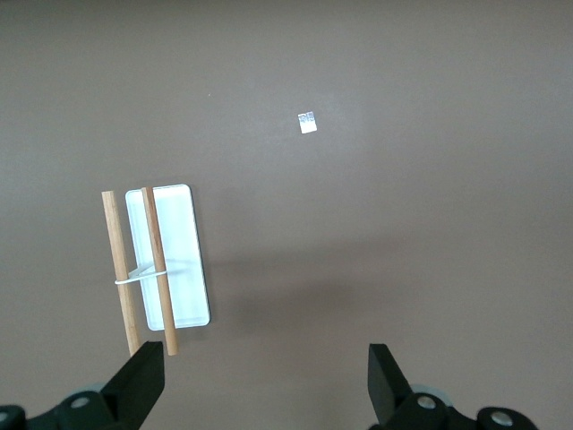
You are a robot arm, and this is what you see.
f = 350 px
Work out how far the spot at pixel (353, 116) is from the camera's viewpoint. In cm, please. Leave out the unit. 54.6
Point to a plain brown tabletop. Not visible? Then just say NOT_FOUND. (403, 224)
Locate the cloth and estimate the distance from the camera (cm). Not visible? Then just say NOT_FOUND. NOT_FOUND
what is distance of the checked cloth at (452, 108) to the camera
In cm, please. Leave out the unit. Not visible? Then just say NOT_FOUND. NOT_FOUND
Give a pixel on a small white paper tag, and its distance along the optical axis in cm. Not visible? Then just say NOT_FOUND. (308, 122), 54.8 cm
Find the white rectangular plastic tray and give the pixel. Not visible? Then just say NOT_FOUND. (183, 260)
